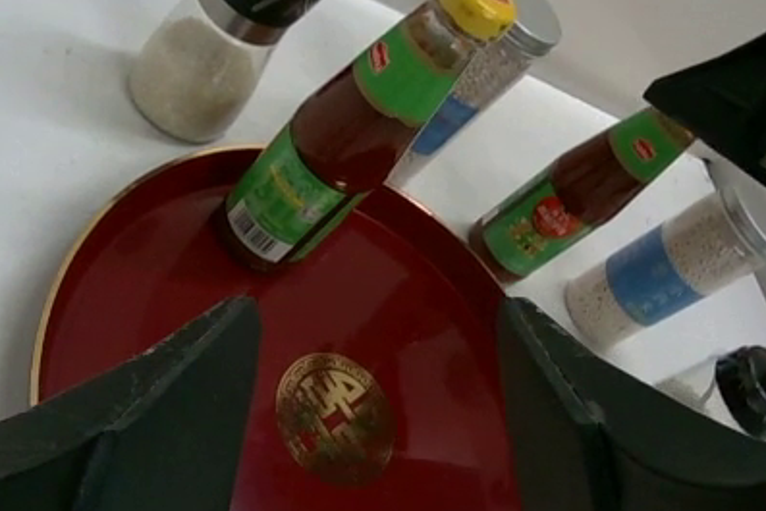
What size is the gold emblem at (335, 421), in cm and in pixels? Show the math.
Actual size ≈ 6.6 cm
Endpoints: (335, 355), (335, 483)
Size in the image = 483 − 355 = 128 px
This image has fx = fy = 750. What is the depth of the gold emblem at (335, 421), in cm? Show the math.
Distance from the camera = focal length × actual size ÷ size in the image = 750 × 6.6 ÷ 128 = 38.7 cm
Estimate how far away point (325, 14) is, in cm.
56.8
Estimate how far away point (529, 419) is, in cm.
11.3
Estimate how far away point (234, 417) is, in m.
0.132
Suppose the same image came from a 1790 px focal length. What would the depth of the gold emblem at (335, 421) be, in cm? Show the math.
Distance from the camera = focal length × actual size ÷ size in the image = 1790 × 6.6 ÷ 128 = 92.3 cm
